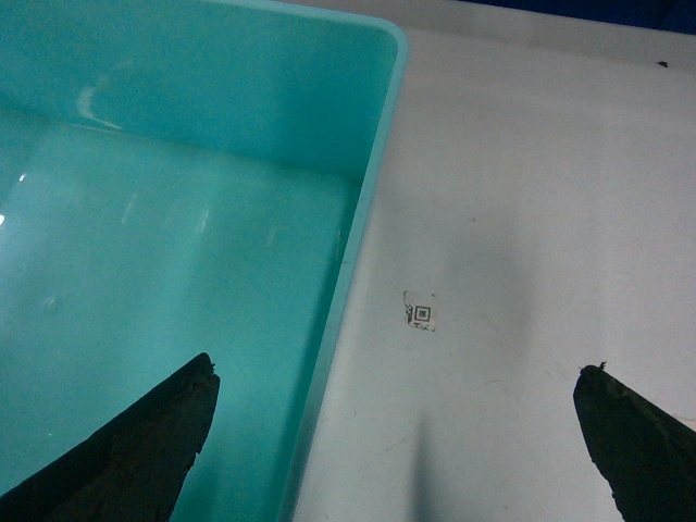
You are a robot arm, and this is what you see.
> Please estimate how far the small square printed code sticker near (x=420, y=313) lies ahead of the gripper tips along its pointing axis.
around 105 mm
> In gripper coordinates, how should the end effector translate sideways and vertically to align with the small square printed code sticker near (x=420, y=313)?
22 mm right; 59 mm down
